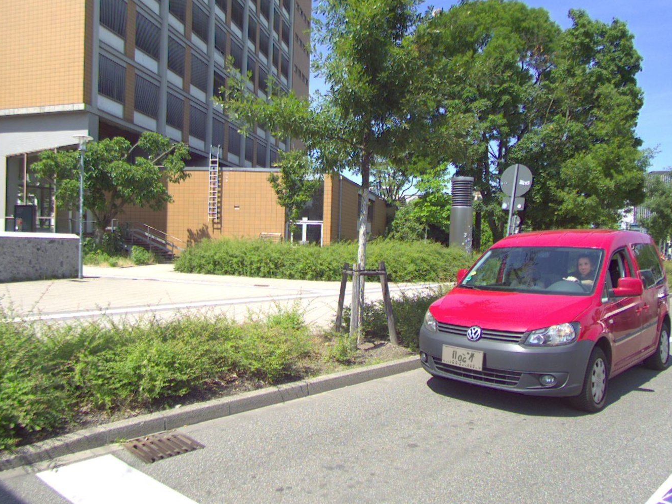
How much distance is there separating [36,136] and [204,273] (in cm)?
1402

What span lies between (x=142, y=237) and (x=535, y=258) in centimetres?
2485

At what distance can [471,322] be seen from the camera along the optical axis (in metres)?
5.25

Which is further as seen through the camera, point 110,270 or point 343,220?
point 343,220

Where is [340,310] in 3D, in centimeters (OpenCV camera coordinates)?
(5, 92, 828)

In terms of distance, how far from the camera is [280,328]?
6.94 metres

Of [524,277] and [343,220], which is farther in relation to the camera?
[343,220]

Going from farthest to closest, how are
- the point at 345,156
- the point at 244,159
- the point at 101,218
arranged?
the point at 244,159
the point at 101,218
the point at 345,156

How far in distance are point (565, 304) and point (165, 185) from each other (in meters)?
25.7

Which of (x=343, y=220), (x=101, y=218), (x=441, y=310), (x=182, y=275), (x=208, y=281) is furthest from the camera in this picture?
(x=343, y=220)

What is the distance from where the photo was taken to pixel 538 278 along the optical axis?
23.6 ft

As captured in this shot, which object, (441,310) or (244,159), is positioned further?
(244,159)

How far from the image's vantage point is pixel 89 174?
73.2 ft

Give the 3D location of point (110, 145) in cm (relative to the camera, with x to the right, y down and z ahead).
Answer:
(-1105, -500, 2338)

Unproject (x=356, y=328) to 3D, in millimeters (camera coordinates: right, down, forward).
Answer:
(260, 991, 6862)

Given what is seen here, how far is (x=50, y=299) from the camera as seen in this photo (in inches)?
386

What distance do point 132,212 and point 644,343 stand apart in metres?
26.5

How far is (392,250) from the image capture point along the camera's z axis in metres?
19.7

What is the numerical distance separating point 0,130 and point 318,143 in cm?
2592

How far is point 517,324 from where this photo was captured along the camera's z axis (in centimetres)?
503

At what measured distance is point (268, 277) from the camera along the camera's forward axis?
61.6ft

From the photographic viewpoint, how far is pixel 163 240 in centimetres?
2628

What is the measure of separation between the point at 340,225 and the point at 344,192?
78.6 inches
